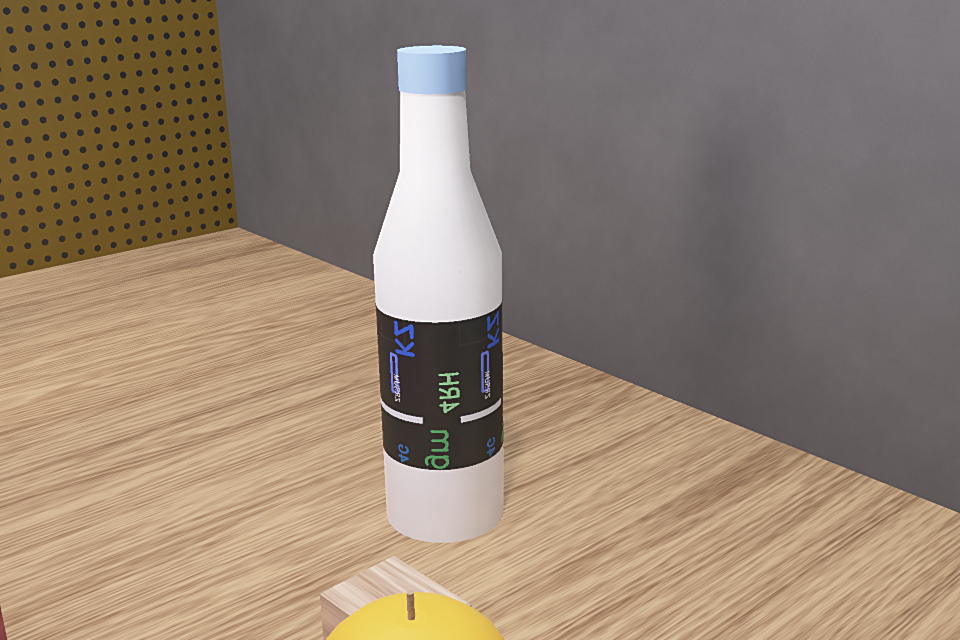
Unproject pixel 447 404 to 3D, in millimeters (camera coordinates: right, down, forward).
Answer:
(-15, 39, 490)

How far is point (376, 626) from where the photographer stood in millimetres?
348

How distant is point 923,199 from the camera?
0.509 m

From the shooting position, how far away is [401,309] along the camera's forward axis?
0.478m

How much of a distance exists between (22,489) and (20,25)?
18.44 inches

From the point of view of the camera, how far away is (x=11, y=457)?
1.988 ft

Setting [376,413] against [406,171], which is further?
[376,413]

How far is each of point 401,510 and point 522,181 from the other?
11.18 inches

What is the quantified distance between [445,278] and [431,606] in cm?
16.0

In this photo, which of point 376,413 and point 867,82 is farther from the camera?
point 376,413

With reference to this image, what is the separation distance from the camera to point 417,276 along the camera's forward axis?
0.469 meters

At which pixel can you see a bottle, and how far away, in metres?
(439,317), 0.475 metres

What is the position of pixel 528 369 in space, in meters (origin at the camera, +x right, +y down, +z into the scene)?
(0.033, 0.033, 0.713)

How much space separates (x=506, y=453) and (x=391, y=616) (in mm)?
255

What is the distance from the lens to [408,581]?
44.4cm

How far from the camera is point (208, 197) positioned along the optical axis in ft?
3.363

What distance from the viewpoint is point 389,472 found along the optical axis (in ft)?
1.706

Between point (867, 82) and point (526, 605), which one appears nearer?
point (526, 605)
